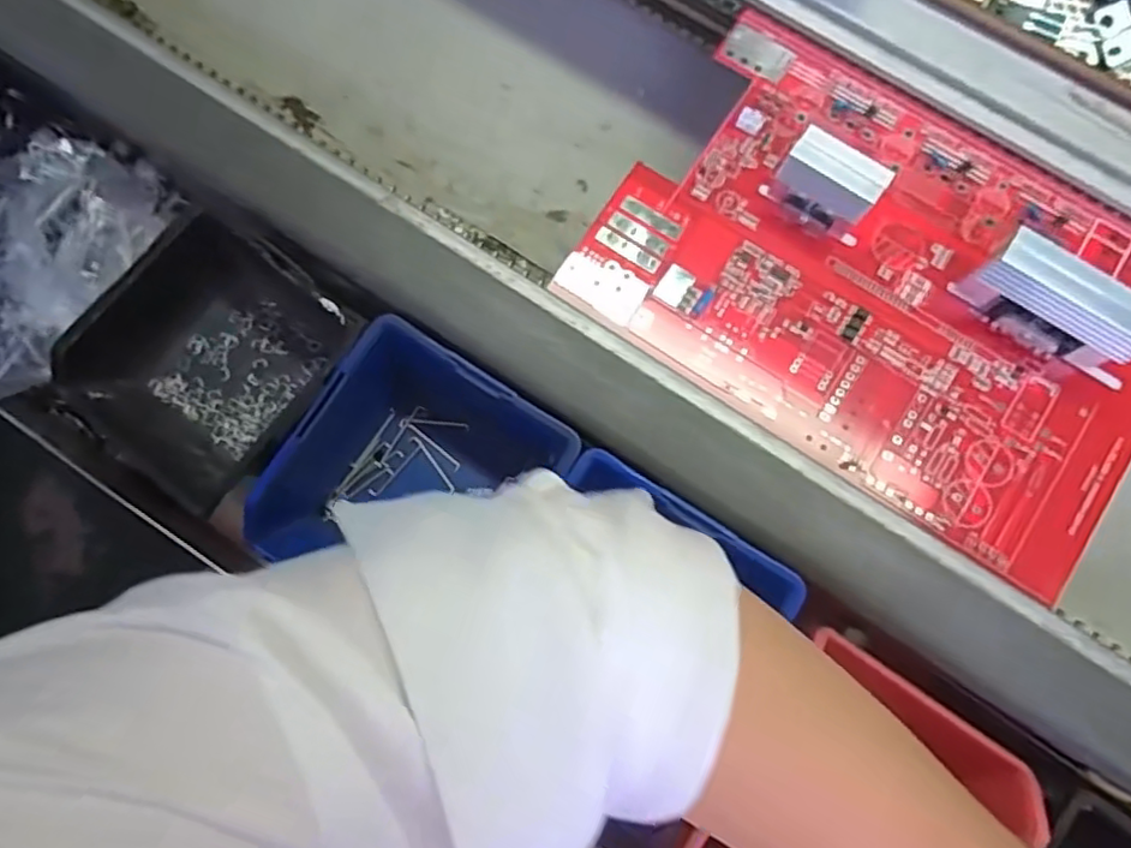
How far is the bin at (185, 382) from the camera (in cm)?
36.9
